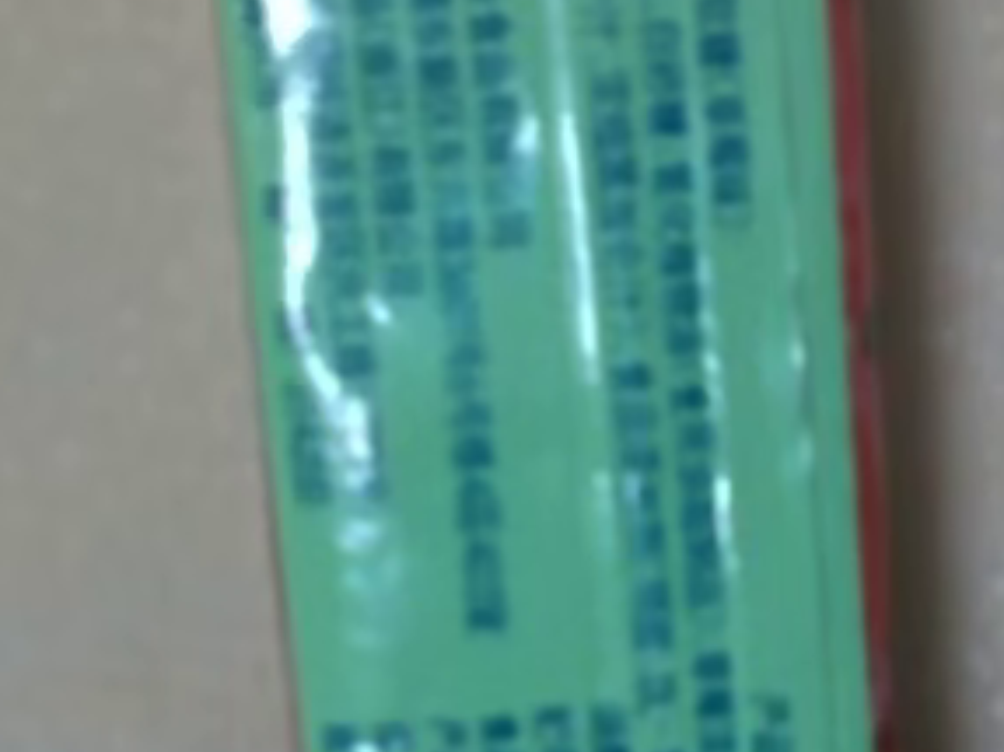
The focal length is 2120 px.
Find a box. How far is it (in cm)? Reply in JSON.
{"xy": [571, 592], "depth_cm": 10.6}
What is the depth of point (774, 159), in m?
0.10
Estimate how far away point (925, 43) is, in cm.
11.7
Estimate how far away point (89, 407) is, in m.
0.12
